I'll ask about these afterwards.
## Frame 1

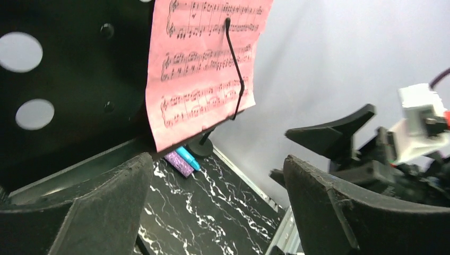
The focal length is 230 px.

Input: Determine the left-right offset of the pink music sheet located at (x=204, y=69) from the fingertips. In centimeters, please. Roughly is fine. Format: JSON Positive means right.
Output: {"right_cm": -2}
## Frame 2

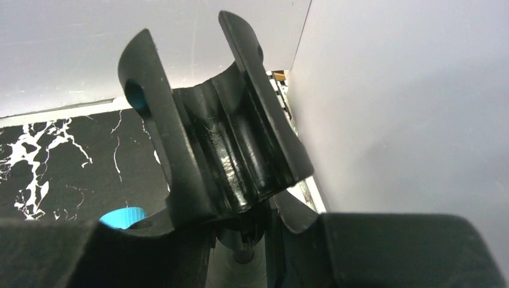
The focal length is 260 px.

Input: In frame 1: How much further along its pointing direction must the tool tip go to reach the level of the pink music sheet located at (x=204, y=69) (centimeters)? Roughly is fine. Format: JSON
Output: {"estimate_cm": 16}
